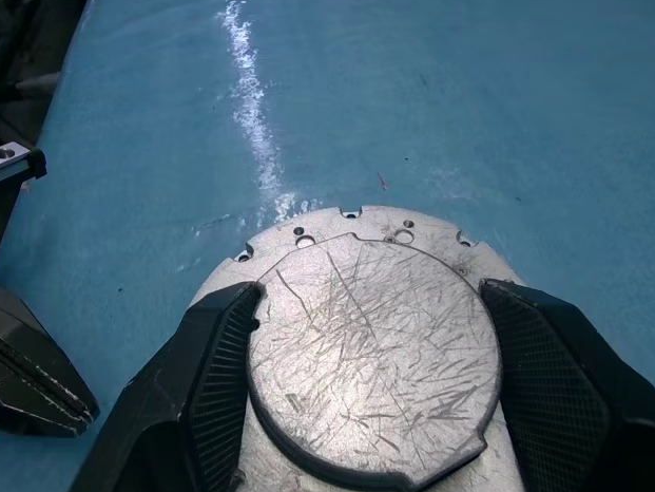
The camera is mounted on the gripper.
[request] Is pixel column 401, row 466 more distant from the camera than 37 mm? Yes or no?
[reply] yes
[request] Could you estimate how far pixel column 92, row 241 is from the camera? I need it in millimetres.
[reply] 175 mm
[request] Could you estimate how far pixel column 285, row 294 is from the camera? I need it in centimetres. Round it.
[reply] 10 cm
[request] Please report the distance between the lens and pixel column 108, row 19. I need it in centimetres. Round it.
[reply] 30 cm
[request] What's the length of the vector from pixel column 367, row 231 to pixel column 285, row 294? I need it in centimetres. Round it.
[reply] 3 cm
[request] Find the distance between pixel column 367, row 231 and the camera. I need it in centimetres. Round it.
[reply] 11 cm
